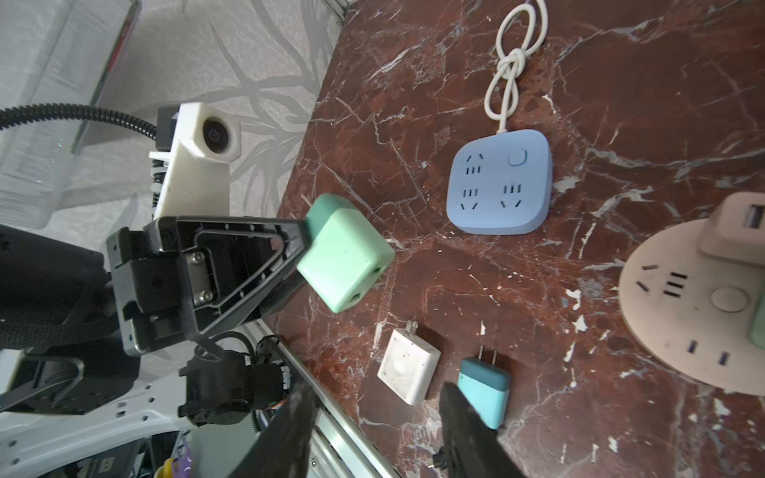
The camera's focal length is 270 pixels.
Set the gripper width for the plug seen at 500,178: how wide is it? 10.1 cm
